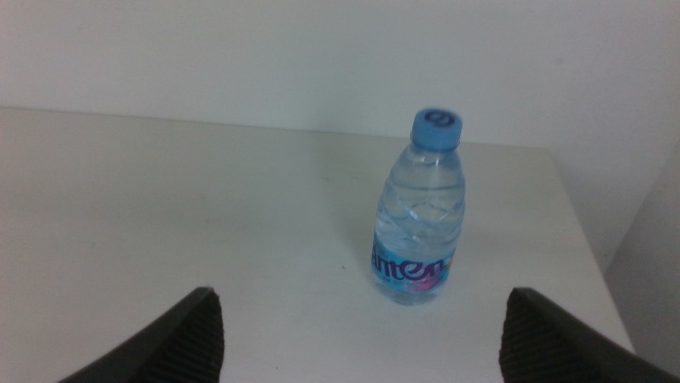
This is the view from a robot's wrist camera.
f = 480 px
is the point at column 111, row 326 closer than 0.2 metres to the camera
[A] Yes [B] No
B
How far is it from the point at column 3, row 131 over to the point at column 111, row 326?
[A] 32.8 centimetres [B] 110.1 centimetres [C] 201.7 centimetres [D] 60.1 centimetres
A
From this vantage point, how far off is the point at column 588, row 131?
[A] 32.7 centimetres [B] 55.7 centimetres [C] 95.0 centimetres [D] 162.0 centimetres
B
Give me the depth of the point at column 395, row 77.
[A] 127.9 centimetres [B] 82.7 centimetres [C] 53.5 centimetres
C
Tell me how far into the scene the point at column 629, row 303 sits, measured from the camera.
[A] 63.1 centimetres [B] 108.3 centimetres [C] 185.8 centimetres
A
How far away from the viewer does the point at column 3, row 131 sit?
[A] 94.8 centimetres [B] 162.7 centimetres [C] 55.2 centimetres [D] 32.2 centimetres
C
